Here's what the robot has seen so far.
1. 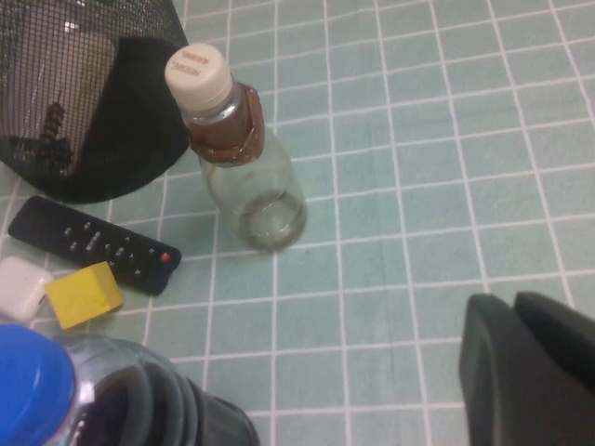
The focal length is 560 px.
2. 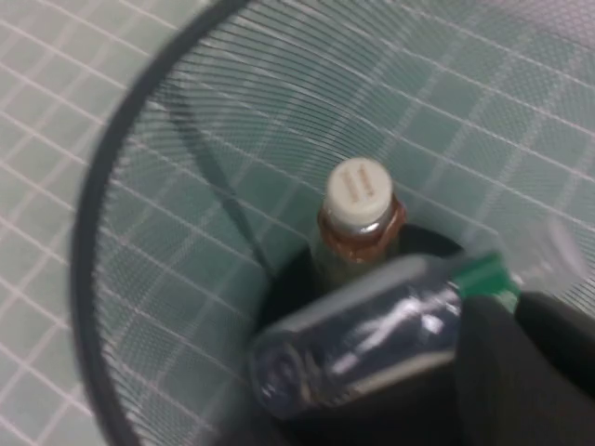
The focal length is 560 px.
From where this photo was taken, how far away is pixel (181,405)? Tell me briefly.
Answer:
The depth of pixel (181,405) is 42.9cm.
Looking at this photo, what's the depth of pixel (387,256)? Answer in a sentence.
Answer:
Seen from the camera, pixel (387,256) lies at a depth of 35.4cm.
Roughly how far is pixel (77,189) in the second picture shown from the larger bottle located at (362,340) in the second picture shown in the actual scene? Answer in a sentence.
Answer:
The vector from pixel (77,189) in the second picture shown to the larger bottle located at (362,340) in the second picture shown has a length of 31.4cm.
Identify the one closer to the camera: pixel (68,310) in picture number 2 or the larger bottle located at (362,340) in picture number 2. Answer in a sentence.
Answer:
From the camera's viewpoint, the closer of pixel (68,310) in picture number 2 and the larger bottle located at (362,340) in picture number 2 is the larger bottle located at (362,340) in picture number 2.
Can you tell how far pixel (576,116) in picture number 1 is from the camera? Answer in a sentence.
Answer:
The image puts pixel (576,116) in picture number 1 at a depth of 42.6cm.
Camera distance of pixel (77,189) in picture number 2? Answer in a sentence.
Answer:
Pixel (77,189) in picture number 2 appears at a camera distance of 50.7cm.
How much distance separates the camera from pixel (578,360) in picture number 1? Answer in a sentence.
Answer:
Pixel (578,360) in picture number 1 appears at a camera distance of 8.8cm.
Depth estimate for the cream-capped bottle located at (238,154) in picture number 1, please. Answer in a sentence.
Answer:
The camera depth at the cream-capped bottle located at (238,154) in picture number 1 is 32.3cm.
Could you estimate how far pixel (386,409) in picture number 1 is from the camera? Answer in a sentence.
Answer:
The image puts pixel (386,409) in picture number 1 at a depth of 36.0cm.
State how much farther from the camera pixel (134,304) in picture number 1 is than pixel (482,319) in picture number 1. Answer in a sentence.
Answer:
Compared with pixel (482,319) in picture number 1, pixel (134,304) in picture number 1 is farther from the lens by 32.9cm.
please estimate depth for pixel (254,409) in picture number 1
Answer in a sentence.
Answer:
In camera coordinates, pixel (254,409) in picture number 1 has a depth of 37.7cm.
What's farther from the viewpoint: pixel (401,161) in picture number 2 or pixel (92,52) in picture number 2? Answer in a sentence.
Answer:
Between pixel (401,161) in picture number 2 and pixel (92,52) in picture number 2, the greater distance from the camera belongs to pixel (92,52) in picture number 2.
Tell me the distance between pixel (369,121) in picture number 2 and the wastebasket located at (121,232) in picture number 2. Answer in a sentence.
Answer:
From pixel (369,121) in picture number 2 to the wastebasket located at (121,232) in picture number 2 it is 23.5cm.
